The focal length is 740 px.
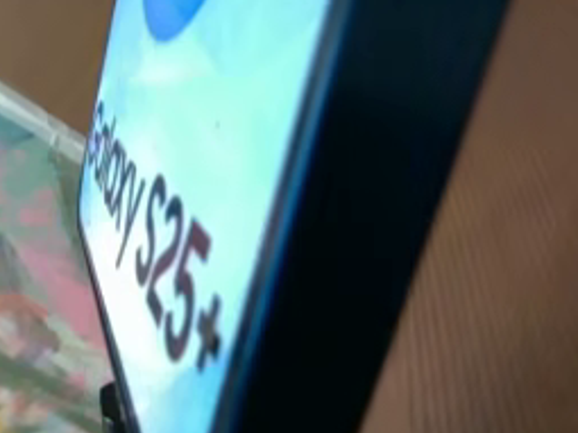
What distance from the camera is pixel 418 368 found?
1.420 ft

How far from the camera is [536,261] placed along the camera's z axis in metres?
0.417

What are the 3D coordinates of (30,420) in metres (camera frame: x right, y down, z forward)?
(-0.429, 0.343, 1.160)

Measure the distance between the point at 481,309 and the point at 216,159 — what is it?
0.395 m

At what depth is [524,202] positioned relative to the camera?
0.449 meters

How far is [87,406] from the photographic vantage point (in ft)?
3.750

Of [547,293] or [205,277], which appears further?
[547,293]

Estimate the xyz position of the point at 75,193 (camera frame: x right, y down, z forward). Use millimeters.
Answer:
(-270, -30, 911)

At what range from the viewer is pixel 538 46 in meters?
0.526

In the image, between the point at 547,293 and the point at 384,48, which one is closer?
the point at 384,48

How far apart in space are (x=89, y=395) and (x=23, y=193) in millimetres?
387

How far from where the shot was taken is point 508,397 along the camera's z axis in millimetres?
377

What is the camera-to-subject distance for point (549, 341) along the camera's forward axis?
38.2cm

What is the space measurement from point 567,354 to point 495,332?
46 millimetres

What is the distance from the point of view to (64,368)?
1.090 metres

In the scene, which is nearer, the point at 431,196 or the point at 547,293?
the point at 431,196

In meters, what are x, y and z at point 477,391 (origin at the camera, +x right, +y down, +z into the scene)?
(0.091, 0.088, 0.394)

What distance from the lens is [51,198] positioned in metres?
0.912

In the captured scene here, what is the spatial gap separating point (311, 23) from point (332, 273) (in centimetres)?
1.2

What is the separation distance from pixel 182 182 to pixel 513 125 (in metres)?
0.467

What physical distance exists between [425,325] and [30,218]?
633 mm
